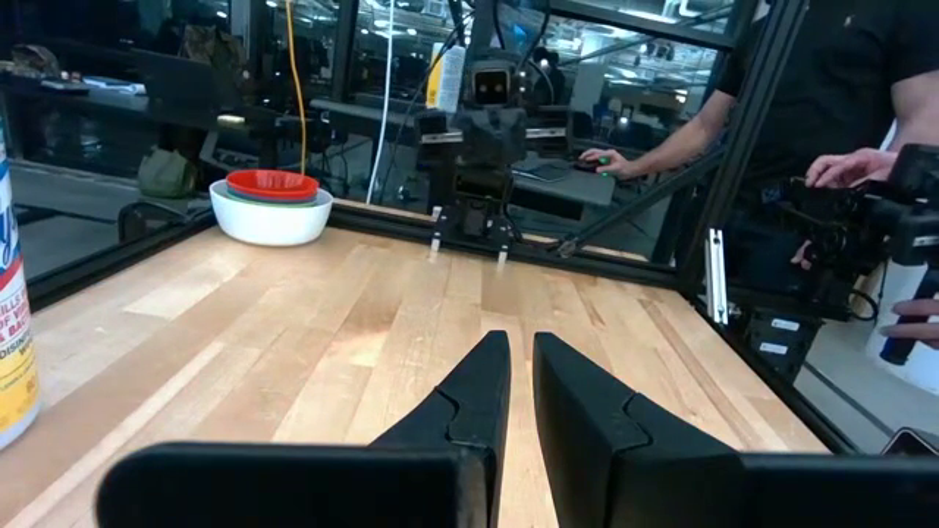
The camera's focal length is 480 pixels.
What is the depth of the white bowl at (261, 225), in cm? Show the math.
Actual size: about 14.2 cm
Edges: (214, 210), (326, 220)
Apparent size = sqrt((326 - 214)^2 + (220 - 210)^2) = 112 px
Depth = focal length * actual size / apparent size = 480 * 14.2 / 112 = 60.9 cm
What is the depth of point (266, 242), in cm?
62.1
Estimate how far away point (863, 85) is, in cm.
83.8
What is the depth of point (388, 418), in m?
0.36
